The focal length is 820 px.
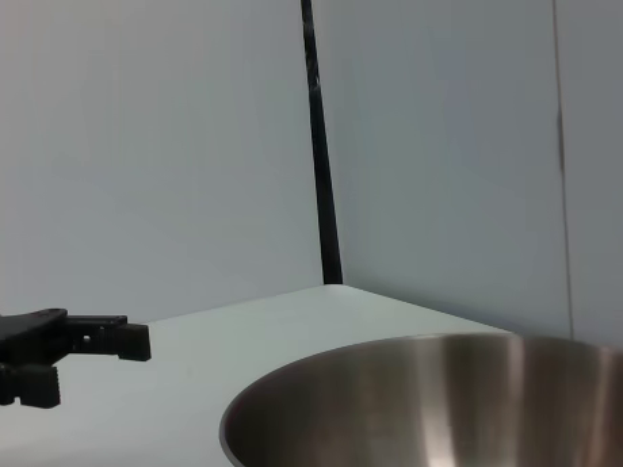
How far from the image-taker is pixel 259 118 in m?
1.01

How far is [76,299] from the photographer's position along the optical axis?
0.93 meters

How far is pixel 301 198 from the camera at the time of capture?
1060 mm

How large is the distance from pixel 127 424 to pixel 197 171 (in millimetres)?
403

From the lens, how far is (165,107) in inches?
37.45

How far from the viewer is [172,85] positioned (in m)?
0.95

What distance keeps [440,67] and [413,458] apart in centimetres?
46.6

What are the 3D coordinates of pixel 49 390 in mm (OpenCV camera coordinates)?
(-131, 78, 405)

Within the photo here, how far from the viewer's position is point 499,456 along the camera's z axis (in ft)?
1.55

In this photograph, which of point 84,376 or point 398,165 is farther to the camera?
point 398,165

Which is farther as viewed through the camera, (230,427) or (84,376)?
(84,376)

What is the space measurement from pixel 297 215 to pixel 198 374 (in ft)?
1.13

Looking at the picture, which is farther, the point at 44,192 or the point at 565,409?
the point at 44,192

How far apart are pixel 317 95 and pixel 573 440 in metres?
0.69

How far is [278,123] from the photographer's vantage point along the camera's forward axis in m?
1.03

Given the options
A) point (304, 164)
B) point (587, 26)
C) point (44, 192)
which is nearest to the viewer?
point (587, 26)

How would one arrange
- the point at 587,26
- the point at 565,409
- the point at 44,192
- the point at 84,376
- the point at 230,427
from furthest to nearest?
the point at 44,192, the point at 84,376, the point at 587,26, the point at 565,409, the point at 230,427

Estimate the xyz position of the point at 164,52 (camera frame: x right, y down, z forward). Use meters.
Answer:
(-0.169, -0.209, 0.940)

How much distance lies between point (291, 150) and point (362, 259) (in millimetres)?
165

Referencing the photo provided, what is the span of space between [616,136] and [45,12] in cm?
58.6

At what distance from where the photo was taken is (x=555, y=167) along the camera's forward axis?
2.336ft

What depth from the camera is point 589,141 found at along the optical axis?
674mm

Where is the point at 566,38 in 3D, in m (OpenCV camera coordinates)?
(0.205, -0.157, 0.676)
